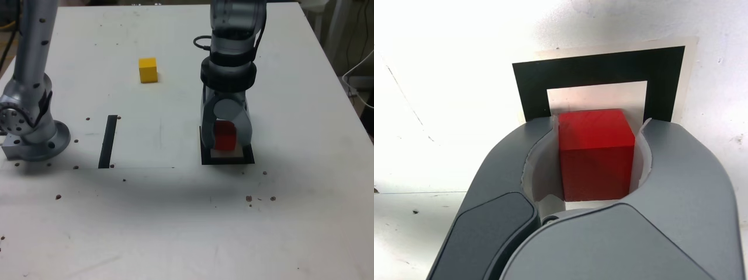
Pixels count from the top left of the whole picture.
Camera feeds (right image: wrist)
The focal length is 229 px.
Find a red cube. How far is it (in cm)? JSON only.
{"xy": [597, 154], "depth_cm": 11.5}
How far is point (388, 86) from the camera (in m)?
0.149
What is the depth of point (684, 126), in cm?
15.2
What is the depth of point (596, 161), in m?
0.117
